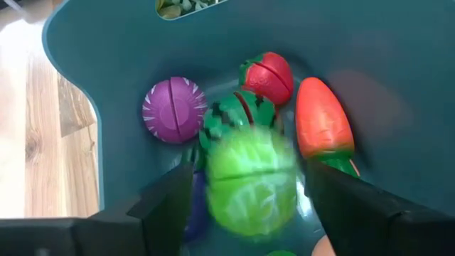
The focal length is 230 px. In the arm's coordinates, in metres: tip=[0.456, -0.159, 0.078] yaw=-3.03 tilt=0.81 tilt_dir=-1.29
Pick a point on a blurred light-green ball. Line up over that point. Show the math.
Blurred light-green ball: at (253, 180)
Where the gripper would land: (251, 169)
Offset right in the image ≈ 0.000 m
Offset up in the image ≈ -0.006 m
Image right, in the arm's axes = (cos(yaw), sin(yaw)) = (cos(-3.03), sin(-3.03)) = (-0.994, -0.111)
Image up, in the arm's axes = (-sin(yaw), cos(yaw)) = (0.111, -0.994)
Move = offset right × image right + offset up × image up = 0.000 × (-0.994, -0.111) + (-0.006) × (0.111, -0.994) = (-0.001, 0.006) m
Goal = tip + move = (0.456, -0.159) + (-0.001, 0.006) = (0.455, -0.153) m
Distance to move = √((-0.001)² + 0.006²) = 0.006 m
Already lined up (within 0.02 m)? 0.006 < 0.02, so yes
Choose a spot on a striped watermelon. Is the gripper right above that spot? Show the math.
Striped watermelon: at (238, 113)
Where the gripper would land: (251, 169)
Offset right in the image ≈ -0.009 m
Offset up in the image ≈ 0.043 m
Image right, in the arm's axes = (cos(yaw), sin(yaw)) = (cos(-3.03), sin(-3.03)) = (-0.994, -0.111)
Image up, in the arm's axes = (-sin(yaw), cos(yaw)) = (0.111, -0.994)
Move = offset right × image right + offset up × image up = -0.009 × (-0.994, -0.111) + 0.043 × (0.111, -0.994) = (0.014, -0.042) m
Goal = tip + move = (0.456, -0.159) + (0.014, -0.042) = (0.470, -0.201) m
Distance to move = √(0.014² + (-0.042)²) = 0.044 m
Lined up (within 0.02 m)? 0.044 ≥ 0.02, so no
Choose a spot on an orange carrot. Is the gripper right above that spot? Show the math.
Orange carrot: at (323, 121)
Where the gripper would land: (251, 169)
Offset right in the image ≈ 0.048 m
Offset up in the image ≈ 0.044 m
Image right, in the arm's axes = (cos(yaw), sin(yaw)) = (cos(-3.03), sin(-3.03)) = (-0.994, -0.111)
Image up, in the arm's axes = (-sin(yaw), cos(yaw)) = (0.111, -0.994)
Move = offset right × image right + offset up × image up = 0.048 × (-0.994, -0.111) + 0.044 × (0.111, -0.994) = (-0.043, -0.049) m
Goal = tip + move = (0.456, -0.159) + (-0.043, -0.049) = (0.413, -0.208) m
Distance to move = √((-0.043)² + (-0.049)²) = 0.065 m
Lined up (within 0.02 m)? 0.065 ≥ 0.02, so no
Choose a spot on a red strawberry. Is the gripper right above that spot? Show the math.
Red strawberry: at (269, 75)
Where the gripper would land: (251, 169)
Offset right in the image ≈ 0.013 m
Offset up in the image ≈ 0.086 m
Image right, in the arm's axes = (cos(yaw), sin(yaw)) = (cos(-3.03), sin(-3.03)) = (-0.994, -0.111)
Image up, in the arm's axes = (-sin(yaw), cos(yaw)) = (0.111, -0.994)
Move = offset right × image right + offset up × image up = 0.013 × (-0.994, -0.111) + 0.086 × (0.111, -0.994) = (-0.003, -0.087) m
Goal = tip + move = (0.456, -0.159) + (-0.003, -0.087) = (0.453, -0.246) m
Distance to move = √((-0.003)² + (-0.087)²) = 0.087 m
Lined up (within 0.02 m)? 0.087 ≥ 0.02, so no
